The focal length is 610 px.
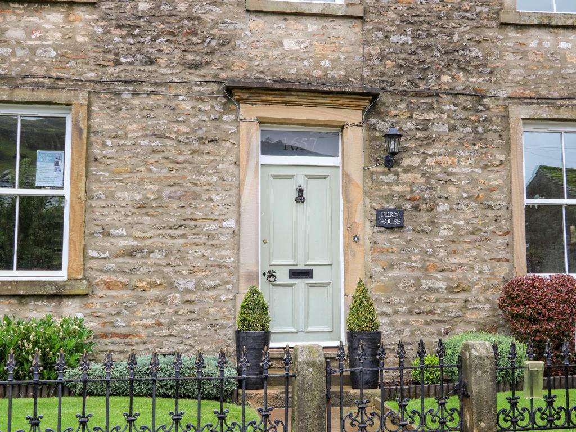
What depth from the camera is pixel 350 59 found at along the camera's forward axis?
759 centimetres

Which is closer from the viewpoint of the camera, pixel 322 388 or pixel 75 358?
pixel 322 388

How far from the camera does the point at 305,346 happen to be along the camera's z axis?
455 cm

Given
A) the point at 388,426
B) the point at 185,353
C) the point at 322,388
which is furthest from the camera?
the point at 185,353

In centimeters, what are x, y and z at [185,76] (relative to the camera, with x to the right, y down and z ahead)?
(-121, -166, 731)

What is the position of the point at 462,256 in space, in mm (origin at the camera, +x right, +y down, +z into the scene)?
(2130, 499, 7523)

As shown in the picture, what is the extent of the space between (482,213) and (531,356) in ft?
9.67

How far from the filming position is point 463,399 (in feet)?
15.9

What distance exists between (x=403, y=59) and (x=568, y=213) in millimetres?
2930

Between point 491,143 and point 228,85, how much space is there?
3.35m

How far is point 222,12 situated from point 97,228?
2.98 meters

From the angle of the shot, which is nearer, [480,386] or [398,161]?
[480,386]

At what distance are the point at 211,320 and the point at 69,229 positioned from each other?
6.30 feet

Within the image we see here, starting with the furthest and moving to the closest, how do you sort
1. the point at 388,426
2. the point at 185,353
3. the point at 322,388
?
the point at 185,353, the point at 388,426, the point at 322,388

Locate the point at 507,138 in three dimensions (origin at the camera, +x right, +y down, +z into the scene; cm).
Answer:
(276, -98, 776)

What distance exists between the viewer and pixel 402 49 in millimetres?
7688

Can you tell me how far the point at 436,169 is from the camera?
760 centimetres

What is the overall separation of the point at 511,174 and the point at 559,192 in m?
0.84

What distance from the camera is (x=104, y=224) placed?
7039mm

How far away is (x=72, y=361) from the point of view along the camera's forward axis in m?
6.31

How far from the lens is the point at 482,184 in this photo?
7.64 m

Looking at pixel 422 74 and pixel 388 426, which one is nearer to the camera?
pixel 388 426

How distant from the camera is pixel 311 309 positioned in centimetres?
741
